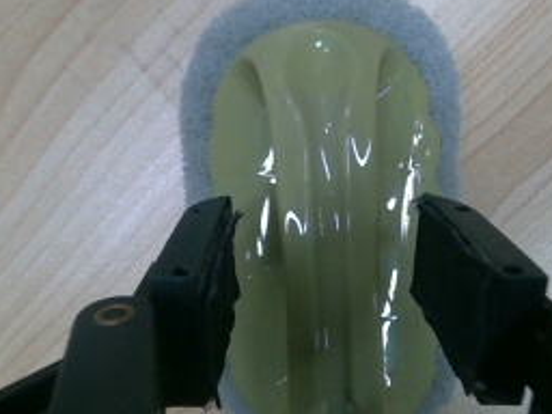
For pixel 443,74 versus pixel 266,48, the deeper object is pixel 443,74.
As far as I can tell, the oval scrubber at 322,216 is 9.5 centimeters from the camera.
From where the picture was taken, pixel 87,52 is about 15.2 centimeters away.
Relative to the camera, pixel 492,302 sits at a depth of 7.2 centimeters.
Looking through the camera, pixel 261,117 is about 9.9 centimeters away.
The 3D distance between pixel 488,190 and the oval scrubber at 322,216 comes to 8.1 centimeters.
Along the camera's viewing axis, pixel 456,7 is 14.5 centimeters out.
Pixel 488,190 lies at roughly 15.0 centimeters from the camera.
